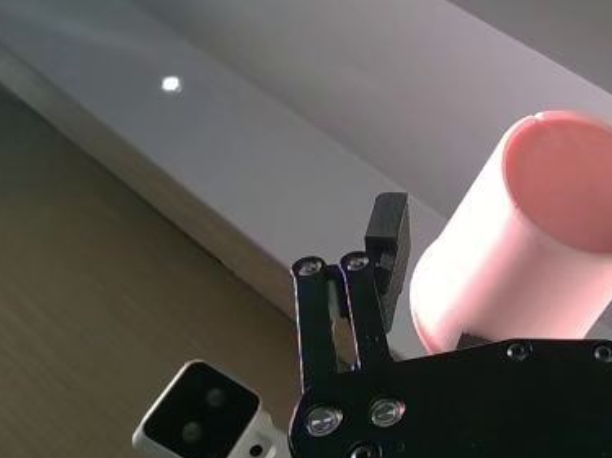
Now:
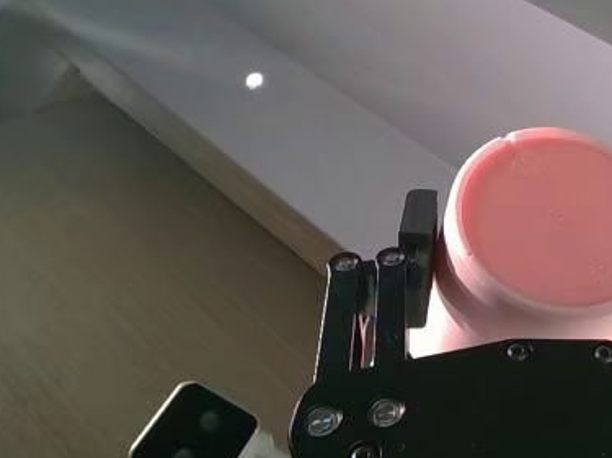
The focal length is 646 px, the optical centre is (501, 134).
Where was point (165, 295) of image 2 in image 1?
[76, 303]
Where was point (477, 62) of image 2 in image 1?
[419, 73]
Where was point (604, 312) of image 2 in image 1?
[611, 256]
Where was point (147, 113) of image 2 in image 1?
[61, 112]
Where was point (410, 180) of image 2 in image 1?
[342, 188]
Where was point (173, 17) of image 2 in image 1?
[94, 13]
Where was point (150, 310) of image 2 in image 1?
[59, 318]
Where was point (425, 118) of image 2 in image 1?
[360, 126]
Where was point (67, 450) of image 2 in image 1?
out of view
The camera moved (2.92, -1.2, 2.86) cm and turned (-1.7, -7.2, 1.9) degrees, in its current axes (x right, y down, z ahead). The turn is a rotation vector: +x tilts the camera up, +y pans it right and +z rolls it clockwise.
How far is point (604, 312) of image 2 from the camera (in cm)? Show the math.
Match in image 1: (611, 256)
Lens distortion: small
Without the rotation = (611, 256) rotated by (1.7, 7.2, -1.9) degrees = (700, 234)
Parallax in x = 700 - 604 = 96 px
Pixels from centre = 700 - 501 = 199 px
Depth = (focal length · move right - pixels from centre · move ahead) / parallax = (646 · 2.92 - 199 · 2.86) / 96 = (1886.32 - 569.14) / 96 = 1317.18 / 96 = 13.7 cm
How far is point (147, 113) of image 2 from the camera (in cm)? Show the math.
Match in image 1: (61, 112)
Lens distortion: too large to triangulate
Depth by eye ≈ 134.8 cm
